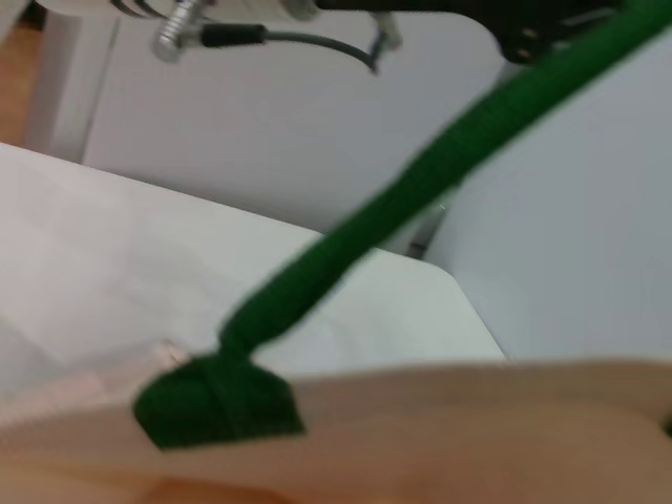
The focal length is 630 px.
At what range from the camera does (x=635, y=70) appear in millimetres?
544

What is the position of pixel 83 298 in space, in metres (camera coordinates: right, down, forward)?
(-0.174, 0.030, 0.429)

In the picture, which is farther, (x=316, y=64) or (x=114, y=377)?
(x=316, y=64)

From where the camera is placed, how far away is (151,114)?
1.982ft

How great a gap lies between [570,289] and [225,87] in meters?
0.369

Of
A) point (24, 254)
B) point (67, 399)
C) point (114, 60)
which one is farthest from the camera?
point (114, 60)

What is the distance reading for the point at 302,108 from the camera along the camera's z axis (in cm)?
64.5

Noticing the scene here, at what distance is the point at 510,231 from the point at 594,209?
111mm

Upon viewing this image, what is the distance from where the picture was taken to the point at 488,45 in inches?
26.21

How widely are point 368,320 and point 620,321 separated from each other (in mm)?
203

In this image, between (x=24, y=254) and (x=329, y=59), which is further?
(x=329, y=59)

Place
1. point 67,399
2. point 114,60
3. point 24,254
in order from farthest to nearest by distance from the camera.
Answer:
point 114,60 → point 24,254 → point 67,399

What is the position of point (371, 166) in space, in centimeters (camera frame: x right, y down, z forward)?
(3.1, -9.7, 70.6)

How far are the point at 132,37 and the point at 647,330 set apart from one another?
0.487m

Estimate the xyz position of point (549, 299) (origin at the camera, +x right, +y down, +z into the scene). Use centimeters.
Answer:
(18.7, 4.2, 57.8)

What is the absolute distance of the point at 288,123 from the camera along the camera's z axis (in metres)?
0.649

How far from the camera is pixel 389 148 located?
701 mm

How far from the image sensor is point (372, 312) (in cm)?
57.6

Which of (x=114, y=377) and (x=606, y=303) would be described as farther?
(x=606, y=303)

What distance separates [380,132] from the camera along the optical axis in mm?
687

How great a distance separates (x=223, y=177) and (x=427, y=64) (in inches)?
9.53

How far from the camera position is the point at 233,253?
0.568 m

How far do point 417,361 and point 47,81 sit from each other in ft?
1.457
